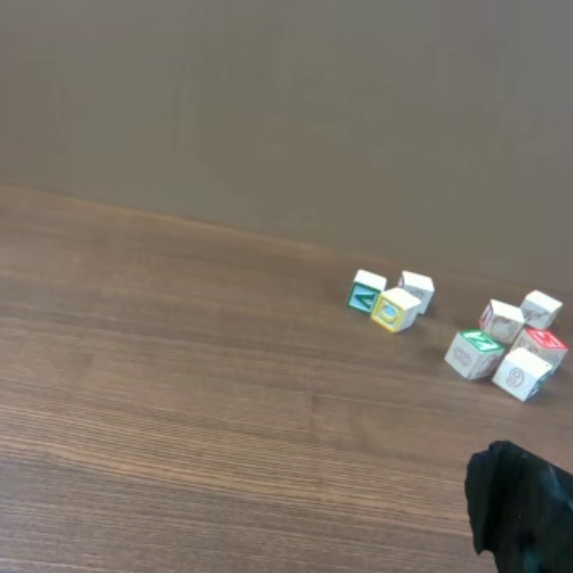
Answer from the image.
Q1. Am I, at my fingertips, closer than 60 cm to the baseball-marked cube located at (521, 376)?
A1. Yes.

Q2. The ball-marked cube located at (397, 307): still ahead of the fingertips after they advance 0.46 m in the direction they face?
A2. No.

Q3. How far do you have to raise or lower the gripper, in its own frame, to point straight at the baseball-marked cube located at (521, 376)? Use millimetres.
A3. The TCP, moving up or down in the end effector's frame to center on the baseball-marked cube located at (521, 376), needs to go 183 mm down.

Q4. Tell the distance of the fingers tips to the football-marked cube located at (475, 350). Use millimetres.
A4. The Euclidean distance from the gripper fingertips to the football-marked cube located at (475, 350) is 400 mm.

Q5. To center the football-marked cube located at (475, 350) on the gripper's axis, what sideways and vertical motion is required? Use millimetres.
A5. The alignment correction needed for the football-marked cube located at (475, 350) in gripper coordinates is 205 mm to the right and 168 mm down.

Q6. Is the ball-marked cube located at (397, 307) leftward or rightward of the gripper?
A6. To bring the tool in line with the ball-marked cube located at (397, 307), nudge it right.

